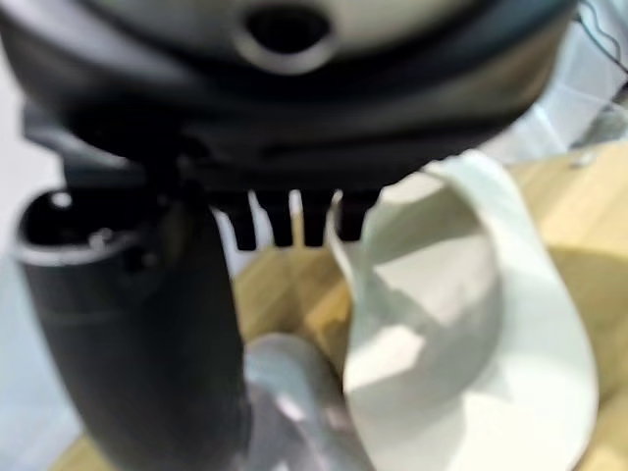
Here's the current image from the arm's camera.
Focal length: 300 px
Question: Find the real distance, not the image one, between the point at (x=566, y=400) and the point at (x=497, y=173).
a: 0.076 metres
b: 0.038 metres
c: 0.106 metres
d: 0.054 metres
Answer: c

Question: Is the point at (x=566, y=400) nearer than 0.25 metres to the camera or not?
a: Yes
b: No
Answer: a

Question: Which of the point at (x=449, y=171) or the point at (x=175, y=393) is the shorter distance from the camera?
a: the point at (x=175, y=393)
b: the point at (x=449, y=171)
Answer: a

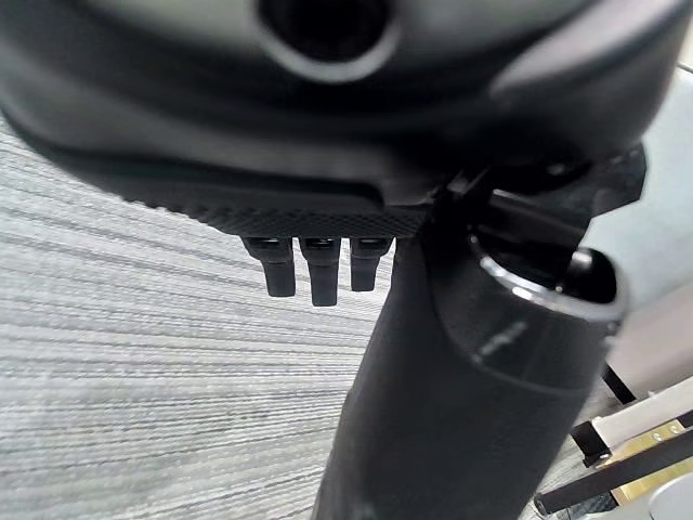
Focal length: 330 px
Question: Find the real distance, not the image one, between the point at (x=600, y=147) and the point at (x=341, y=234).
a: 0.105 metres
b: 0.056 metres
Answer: b

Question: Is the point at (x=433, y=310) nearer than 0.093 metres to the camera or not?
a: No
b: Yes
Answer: b

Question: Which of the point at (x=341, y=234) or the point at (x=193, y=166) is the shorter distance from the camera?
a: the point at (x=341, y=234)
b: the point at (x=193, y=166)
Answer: b

